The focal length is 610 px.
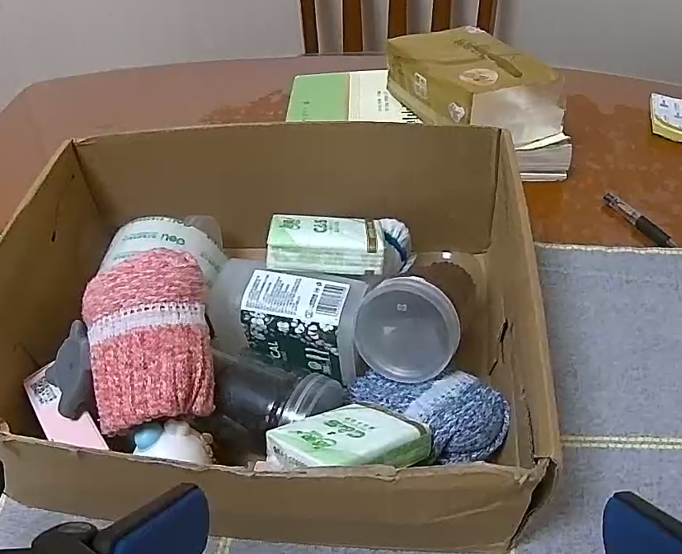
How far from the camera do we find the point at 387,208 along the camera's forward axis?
1.294 ft

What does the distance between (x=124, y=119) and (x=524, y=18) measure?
822 mm

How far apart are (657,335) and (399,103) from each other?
297 millimetres

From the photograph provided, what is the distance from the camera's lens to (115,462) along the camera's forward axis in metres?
0.22

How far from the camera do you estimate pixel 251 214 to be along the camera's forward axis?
41.1cm

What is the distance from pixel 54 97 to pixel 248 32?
0.62 meters

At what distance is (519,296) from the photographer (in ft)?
0.92

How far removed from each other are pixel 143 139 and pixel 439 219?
198mm

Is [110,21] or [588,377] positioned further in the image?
[110,21]

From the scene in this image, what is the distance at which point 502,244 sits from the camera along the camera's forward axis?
1.138 ft

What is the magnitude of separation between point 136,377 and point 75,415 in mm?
60

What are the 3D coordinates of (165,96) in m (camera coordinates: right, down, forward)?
(-0.191, -0.197, 0.626)

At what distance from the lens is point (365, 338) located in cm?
30.5

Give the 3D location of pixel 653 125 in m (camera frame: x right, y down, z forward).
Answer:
(0.291, -0.152, 0.519)

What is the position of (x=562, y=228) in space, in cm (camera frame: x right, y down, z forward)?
(16.3, -3.9, 43.7)

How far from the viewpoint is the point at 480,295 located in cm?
39.2

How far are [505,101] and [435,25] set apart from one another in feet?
2.37

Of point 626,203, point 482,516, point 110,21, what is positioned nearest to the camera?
point 482,516

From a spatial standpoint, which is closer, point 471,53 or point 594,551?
point 594,551

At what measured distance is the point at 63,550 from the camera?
0.262 feet

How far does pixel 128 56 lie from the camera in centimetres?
126.3

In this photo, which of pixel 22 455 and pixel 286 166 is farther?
pixel 286 166

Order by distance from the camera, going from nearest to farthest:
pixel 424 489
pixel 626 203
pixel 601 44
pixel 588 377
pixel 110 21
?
pixel 424 489
pixel 588 377
pixel 626 203
pixel 601 44
pixel 110 21
